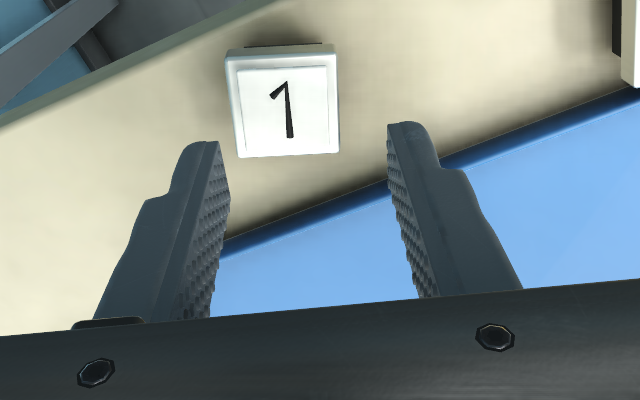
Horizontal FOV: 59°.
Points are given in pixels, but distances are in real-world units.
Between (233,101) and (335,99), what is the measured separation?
31mm

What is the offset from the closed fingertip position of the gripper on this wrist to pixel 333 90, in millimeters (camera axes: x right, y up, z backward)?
(8, 23, -9)

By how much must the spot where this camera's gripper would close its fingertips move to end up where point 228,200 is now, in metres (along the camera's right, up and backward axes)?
(-0.023, -0.011, -0.001)

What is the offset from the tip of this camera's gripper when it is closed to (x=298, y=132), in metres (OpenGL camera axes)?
(-0.003, 0.010, -0.014)

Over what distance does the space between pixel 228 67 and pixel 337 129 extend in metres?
0.039

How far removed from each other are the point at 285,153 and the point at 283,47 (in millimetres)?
33

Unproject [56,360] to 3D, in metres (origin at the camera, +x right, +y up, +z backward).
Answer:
(-0.035, -0.021, -0.074)

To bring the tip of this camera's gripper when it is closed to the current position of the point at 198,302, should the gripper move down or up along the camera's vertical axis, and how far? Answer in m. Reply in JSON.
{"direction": "down", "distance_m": 0.032}

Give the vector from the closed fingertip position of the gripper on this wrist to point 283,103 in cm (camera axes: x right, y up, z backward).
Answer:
(-0.7, 1.9, -0.9)

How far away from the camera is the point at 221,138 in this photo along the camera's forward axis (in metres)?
0.207

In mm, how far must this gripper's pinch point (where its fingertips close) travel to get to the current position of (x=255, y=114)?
24

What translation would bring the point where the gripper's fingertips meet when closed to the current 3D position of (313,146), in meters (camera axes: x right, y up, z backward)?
(0.002, 0.006, -0.017)

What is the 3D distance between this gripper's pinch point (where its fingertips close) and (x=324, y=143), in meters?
0.019

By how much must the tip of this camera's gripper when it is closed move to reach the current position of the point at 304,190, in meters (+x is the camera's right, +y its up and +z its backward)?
(-0.002, -0.007, -0.057)

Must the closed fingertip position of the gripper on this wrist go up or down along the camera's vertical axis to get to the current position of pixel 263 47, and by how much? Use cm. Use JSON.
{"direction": "up", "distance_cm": 3.6}

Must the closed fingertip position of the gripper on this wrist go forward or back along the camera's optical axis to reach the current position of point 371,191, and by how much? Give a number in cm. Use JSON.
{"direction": "forward", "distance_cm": 4.9}

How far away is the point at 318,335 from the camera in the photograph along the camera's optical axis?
0.241 feet

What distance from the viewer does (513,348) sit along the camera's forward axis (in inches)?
2.71

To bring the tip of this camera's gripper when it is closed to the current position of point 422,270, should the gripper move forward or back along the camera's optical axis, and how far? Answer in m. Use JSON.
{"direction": "back", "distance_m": 0.049}

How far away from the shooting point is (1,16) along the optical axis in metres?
0.760
